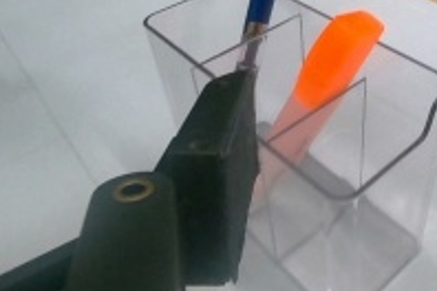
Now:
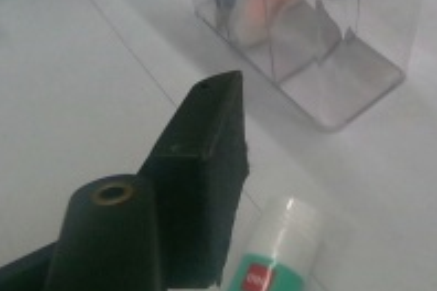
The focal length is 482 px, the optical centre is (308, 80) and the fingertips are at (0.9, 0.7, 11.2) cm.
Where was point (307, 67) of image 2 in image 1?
[313, 237]
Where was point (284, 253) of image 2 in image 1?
out of view
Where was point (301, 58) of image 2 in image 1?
[305, 226]
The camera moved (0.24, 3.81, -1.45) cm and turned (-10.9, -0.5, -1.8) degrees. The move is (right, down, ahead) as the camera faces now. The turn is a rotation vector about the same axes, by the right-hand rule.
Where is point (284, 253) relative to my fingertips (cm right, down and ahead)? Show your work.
Same point in image 1: out of view, so can't triangulate
Depth by eye ≈ 17.3 cm
Right of the camera = (x - centre x) * depth / focal length = (284 - 308) * 17.3 / 482 = -0.9 cm
Down from the camera = (y - centre y) * depth / focal length = (253 - 80) * 17.3 / 482 = 6.2 cm
Offset = (right, down, depth) - fingertips = (-0.9, 6.2, 17.3) - (0.9, 0.7, 11.2) = (-1.8, 5.5, 6.1) cm
If I closed now, would that point be between the fingertips? no
